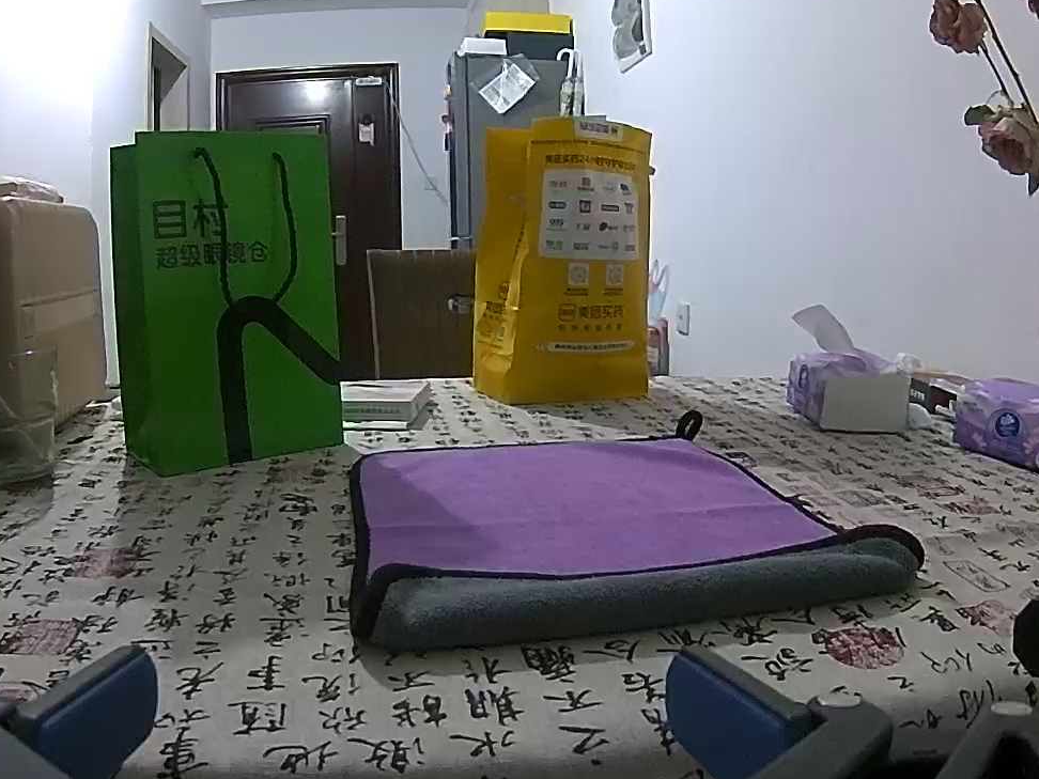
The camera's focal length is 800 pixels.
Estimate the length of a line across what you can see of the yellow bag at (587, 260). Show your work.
Real size ~ 19.0 cm
Endpoints: (478, 259), (647, 261)
Size in the image = sqrt((647 - 478)**2 + (261 - 259)**2) = 169 px
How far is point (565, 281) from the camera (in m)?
0.81
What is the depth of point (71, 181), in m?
2.77
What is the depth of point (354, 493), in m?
0.54
